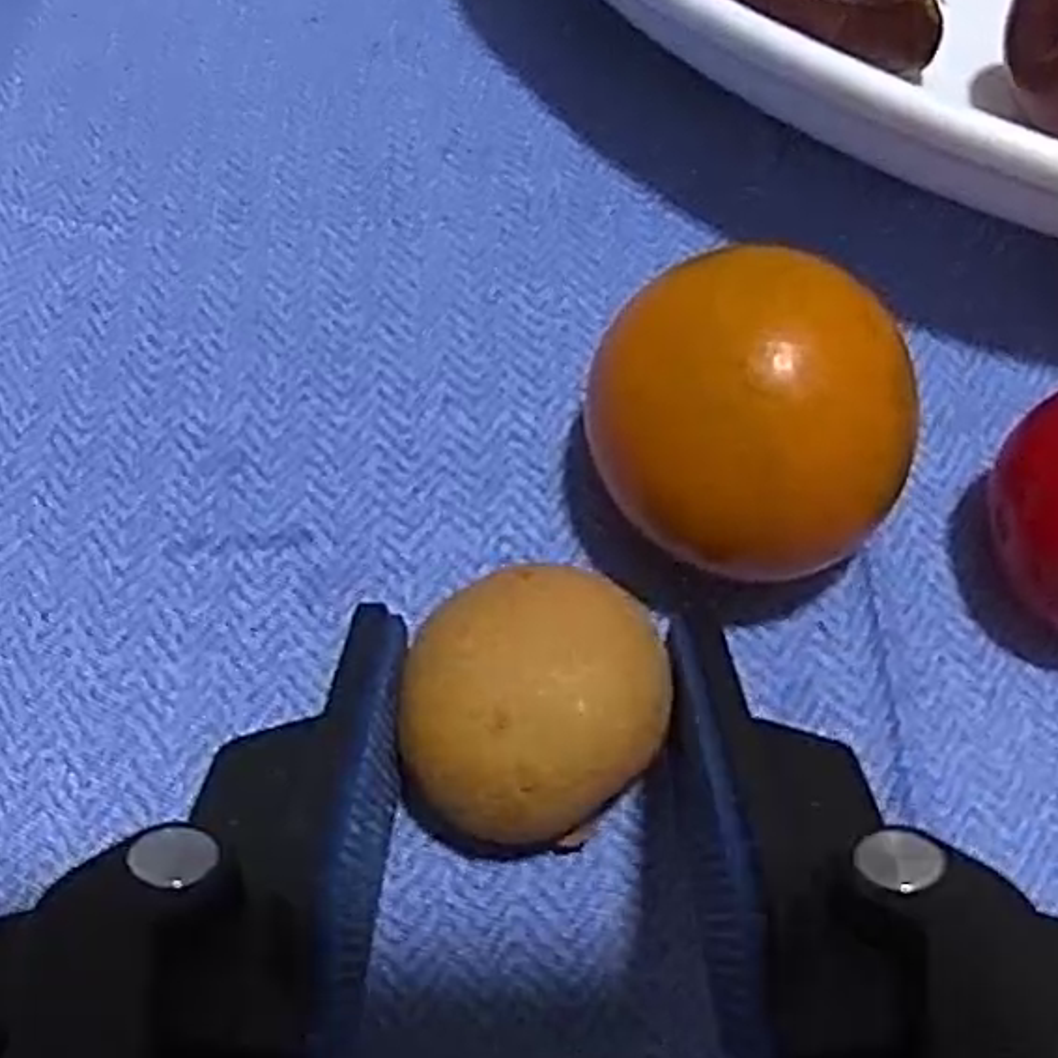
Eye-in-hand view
A cursor meant for the pale tan round fruit at <544, 679> was placed on the small round orange-yellow fruit at <752, 408> by mistake. Which direction, as seen in this photo, corrects it: right or left?
=> left
Compared with the pale tan round fruit at <544, 679>, does the small round orange-yellow fruit at <752, 408> have more room between it and the photo's bottom edge?
=> yes
To list the small round orange-yellow fruit at <752, 408> after the pale tan round fruit at <544, 679> when naming things across the image from one edge to the other, which edge, left or right, do you begin at?
=> left
Cropping slivers off the image's upper edge, which object is lost sooner, the small round orange-yellow fruit at <752, 408> or the pale tan round fruit at <544, 679>?
=> the small round orange-yellow fruit
